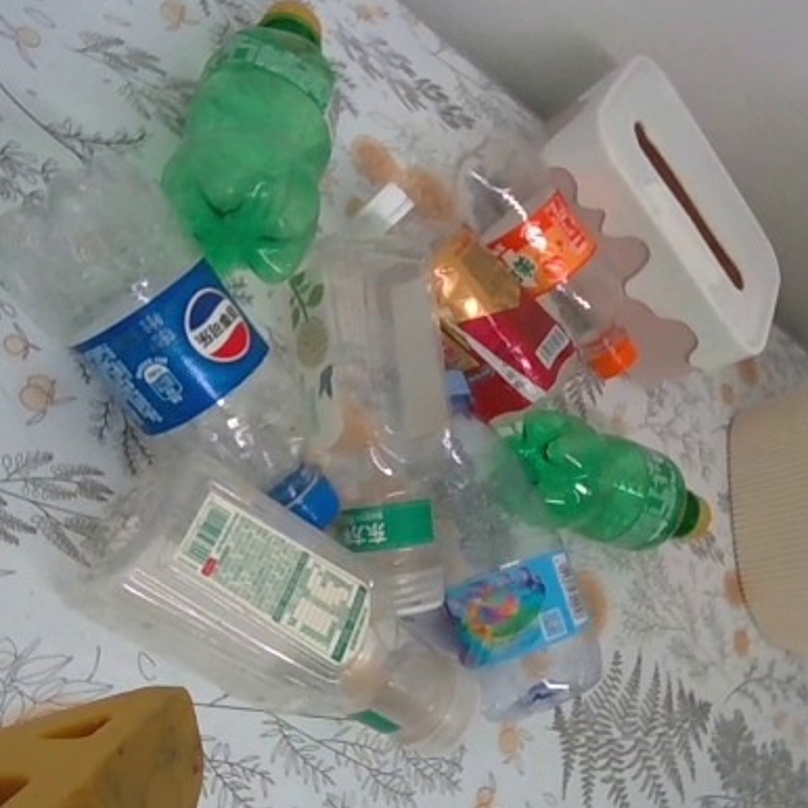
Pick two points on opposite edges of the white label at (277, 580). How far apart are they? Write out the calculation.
Actual size: about 2.5 cm
Endpoints: (259, 611), (299, 547)
Apparent size = sqrt((299 - 259)^2 + (611 - 547)^2) = 75 px
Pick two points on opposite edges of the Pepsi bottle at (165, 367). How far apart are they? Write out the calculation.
Actual size: about 5.3 cm
Endpoints: (117, 401), (243, 314)
Apparent size = sqrt((243 - 117)^2 + (401 - 314)^2) = 153 px
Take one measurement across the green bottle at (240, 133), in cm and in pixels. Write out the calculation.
Actual size: about 5.8 cm
Endpoints: (187, 124), (329, 150)
Apparent size = sqrt((329 - 187)^2 + (150 - 124)^2) = 144 px
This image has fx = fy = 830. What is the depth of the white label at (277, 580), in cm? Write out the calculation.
Depth = focal length * actual size / apparent size = 830 * 2.5 / 75 = 27.7 cm
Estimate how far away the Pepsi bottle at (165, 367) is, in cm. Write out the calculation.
Depth = focal length * actual size / apparent size = 830 * 5.3 / 153 = 28.8 cm
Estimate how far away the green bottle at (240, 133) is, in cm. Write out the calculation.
Depth = focal length * actual size / apparent size = 830 * 5.8 / 144 = 33.4 cm
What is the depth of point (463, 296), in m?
0.399
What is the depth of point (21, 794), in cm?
6.8
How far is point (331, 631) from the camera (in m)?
0.289
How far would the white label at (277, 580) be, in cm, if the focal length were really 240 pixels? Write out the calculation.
Depth = focal length * actual size / apparent size = 240 * 2.5 / 75 = 8.0 cm
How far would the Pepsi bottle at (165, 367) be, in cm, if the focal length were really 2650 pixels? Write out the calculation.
Depth = focal length * actual size / apparent size = 2650 * 5.3 / 153 = 91.8 cm
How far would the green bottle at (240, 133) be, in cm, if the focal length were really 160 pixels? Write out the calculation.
Depth = focal length * actual size / apparent size = 160 * 5.8 / 144 = 6.4 cm
